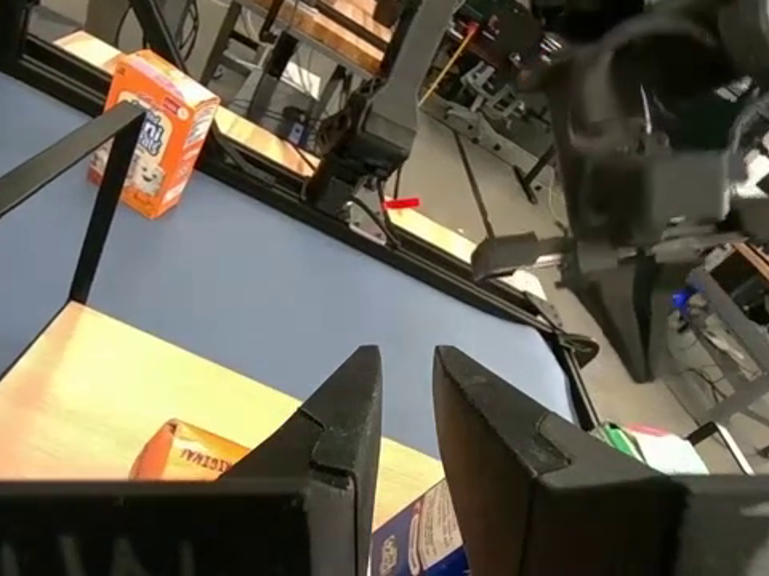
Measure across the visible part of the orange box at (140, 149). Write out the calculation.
Real span ≈ 12.5 cm
Opposite edges: (121, 198), (174, 67)
Span in pixels = √((174 - 121)² + (198 - 67)²) = 141 px
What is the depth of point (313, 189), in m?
0.619
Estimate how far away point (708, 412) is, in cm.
308.8
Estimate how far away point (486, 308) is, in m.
0.690
